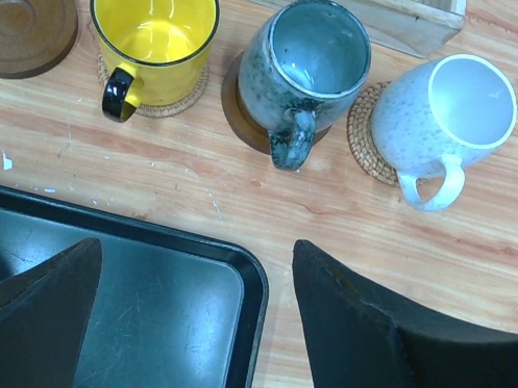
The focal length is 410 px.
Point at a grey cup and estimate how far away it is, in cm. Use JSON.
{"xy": [304, 68], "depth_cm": 37.0}
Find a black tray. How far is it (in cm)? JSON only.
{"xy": [164, 378], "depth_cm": 32.3}
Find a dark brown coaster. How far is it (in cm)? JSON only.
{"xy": [8, 10], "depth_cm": 34.9}
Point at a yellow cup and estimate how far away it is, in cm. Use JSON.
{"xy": [154, 3], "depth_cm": 32.2}
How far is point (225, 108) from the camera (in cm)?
36.9
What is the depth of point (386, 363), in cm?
7.2
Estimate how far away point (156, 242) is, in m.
0.335
